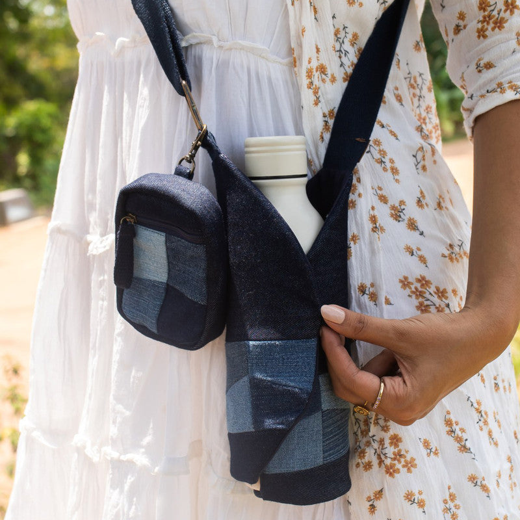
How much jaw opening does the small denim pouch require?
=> 8.0 centimeters
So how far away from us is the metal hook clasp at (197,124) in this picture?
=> 65.4 centimeters
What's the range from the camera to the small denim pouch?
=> 65.0 centimeters
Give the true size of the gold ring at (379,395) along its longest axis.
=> 2.1 centimeters
